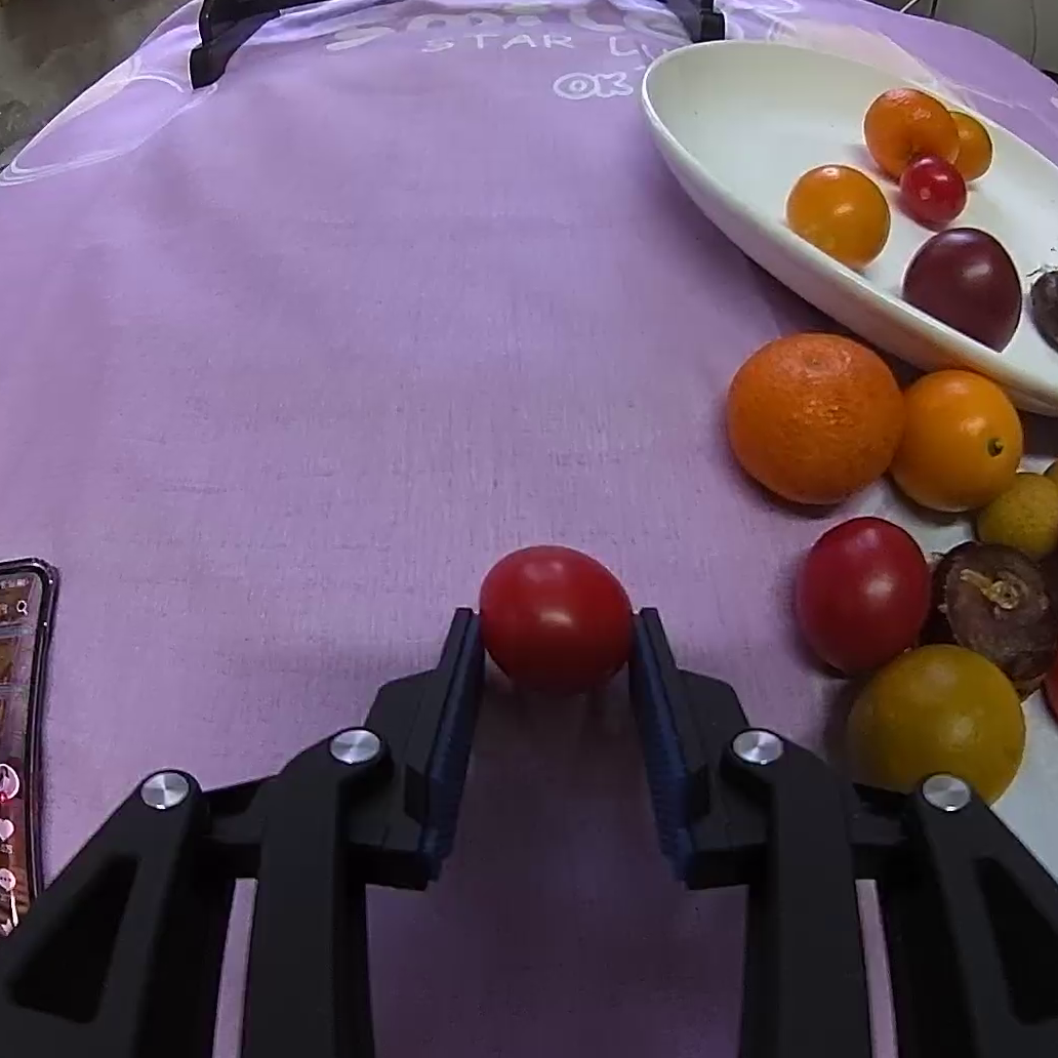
(1) Grasp planning: width of the tomato near (554,611)? Measure in centimetres. Roughly is fine.
Solution: 3 centimeters
(2) Say which is more distant from the camera: the tomato near (554,611) or the white plate.
Solution: the white plate
